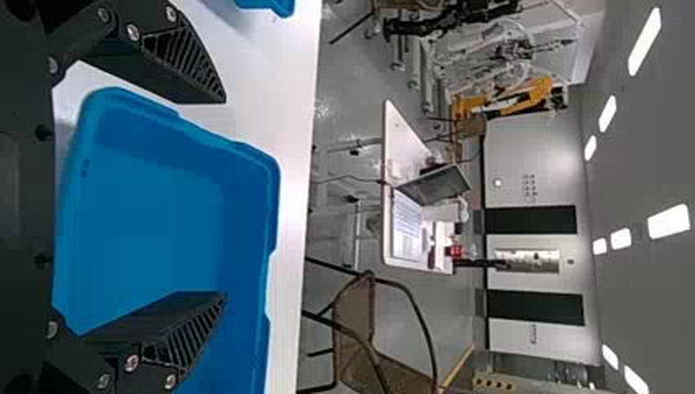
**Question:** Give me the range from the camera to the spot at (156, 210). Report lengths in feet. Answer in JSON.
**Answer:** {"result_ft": 1.3}

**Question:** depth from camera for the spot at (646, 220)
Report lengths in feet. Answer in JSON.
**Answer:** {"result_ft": 15.5}

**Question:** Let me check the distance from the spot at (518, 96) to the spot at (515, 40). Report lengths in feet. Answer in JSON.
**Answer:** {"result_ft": 8.2}

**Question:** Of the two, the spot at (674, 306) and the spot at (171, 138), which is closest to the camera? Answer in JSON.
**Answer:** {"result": "spot at (171, 138)"}

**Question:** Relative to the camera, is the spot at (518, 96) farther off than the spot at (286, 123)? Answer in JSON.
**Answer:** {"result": true}

